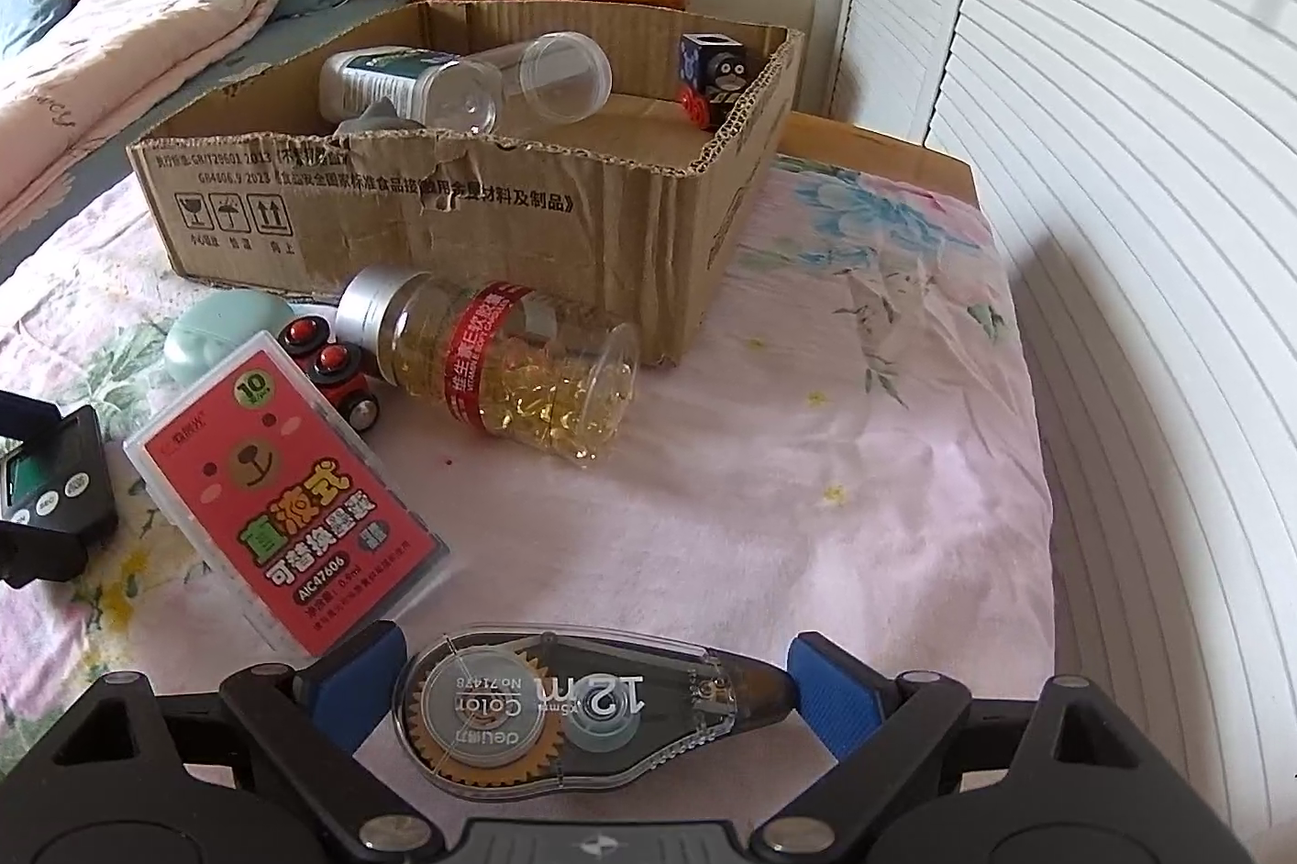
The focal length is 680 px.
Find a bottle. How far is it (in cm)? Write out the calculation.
Location: (542, 372)
Edges: (461, 421), (508, 283)
Size in the image = sqrt((508 - 461)**2 + (421 - 283)**2) = 146 px
Real size ~ 4.3 cm
Distance = focal length * real size / size in the image = 680 * 4.3 / 146 = 20.0 cm
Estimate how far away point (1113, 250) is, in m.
0.327
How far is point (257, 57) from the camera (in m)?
0.808
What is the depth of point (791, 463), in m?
0.212
